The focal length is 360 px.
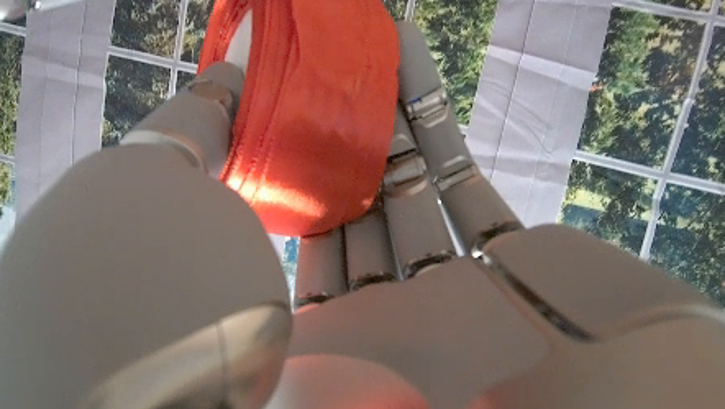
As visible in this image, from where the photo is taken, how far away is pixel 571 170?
22.29 inches

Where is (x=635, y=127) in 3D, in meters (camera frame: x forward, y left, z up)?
(0.564, -0.378, 0.101)

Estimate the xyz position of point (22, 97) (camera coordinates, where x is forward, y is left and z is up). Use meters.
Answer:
(0.538, 0.571, 0.164)

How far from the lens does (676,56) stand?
553 mm

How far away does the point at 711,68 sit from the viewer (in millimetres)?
557

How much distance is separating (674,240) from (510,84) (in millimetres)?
311

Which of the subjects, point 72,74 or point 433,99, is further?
point 72,74

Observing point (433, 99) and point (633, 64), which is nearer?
point (433, 99)

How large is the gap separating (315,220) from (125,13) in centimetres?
60.6

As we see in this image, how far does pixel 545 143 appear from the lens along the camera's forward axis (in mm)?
560

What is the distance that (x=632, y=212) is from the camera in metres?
0.577

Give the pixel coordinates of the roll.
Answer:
[299,81]

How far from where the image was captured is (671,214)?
1.904 feet

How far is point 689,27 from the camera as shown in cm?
54.9

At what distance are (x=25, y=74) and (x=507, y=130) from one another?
77.1 cm

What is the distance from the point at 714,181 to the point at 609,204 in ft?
0.455

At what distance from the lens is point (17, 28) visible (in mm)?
521

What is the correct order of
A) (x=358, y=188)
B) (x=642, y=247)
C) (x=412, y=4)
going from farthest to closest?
(x=642, y=247)
(x=412, y=4)
(x=358, y=188)
